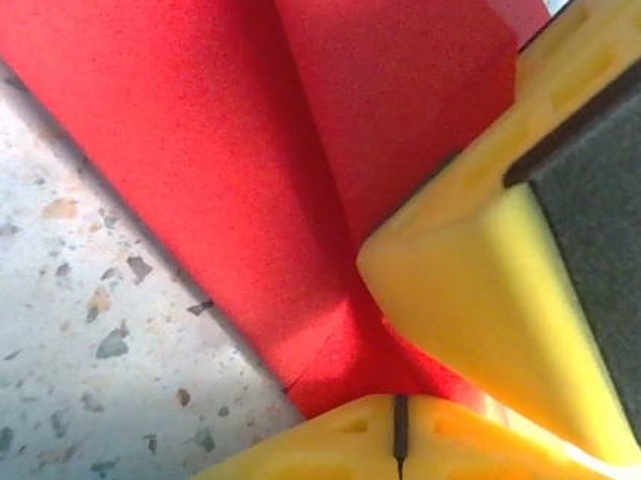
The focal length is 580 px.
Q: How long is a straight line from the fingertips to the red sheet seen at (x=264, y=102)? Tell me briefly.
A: Around 0.055 m to the red sheet seen at (x=264, y=102).
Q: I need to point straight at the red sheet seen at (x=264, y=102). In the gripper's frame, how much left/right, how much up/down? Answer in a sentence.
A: Aligning the claw with the red sheet seen at (x=264, y=102) in the end effector's frame takes 0.019 m to the left and 0.050 m up.
